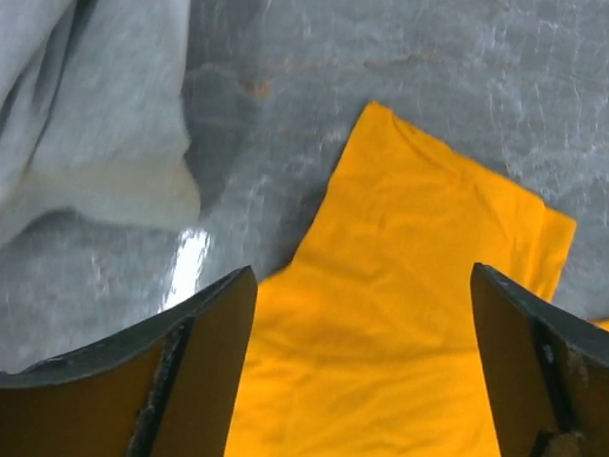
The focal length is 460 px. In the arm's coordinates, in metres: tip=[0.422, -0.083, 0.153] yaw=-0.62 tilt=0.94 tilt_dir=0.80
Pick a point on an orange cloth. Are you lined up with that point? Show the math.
Orange cloth: at (364, 402)
Spot straight below the gripper: (320, 262)
Offset right in the image ≈ 0.027 m
Offset up in the image ≈ -0.085 m
Image right, in the arm's axes = (cos(yaw), sin(yaw)) = (cos(-0.62), sin(-0.62)) = (0.814, -0.581)
Image up, in the arm's axes = (-sin(yaw), cos(yaw)) = (0.581, 0.814)
Move = offset right × image right + offset up × image up = 0.027 × (0.814, -0.581) + (-0.085) × (0.581, 0.814) = (-0.027, -0.085) m
Goal = tip + move = (0.422, -0.083) + (-0.027, -0.085) = (0.395, -0.168) m
Length of the move = √((-0.027)² + (-0.085)²) = 0.089 m
Lined up (within 0.02 m)? 0.089 ≥ 0.02, so no
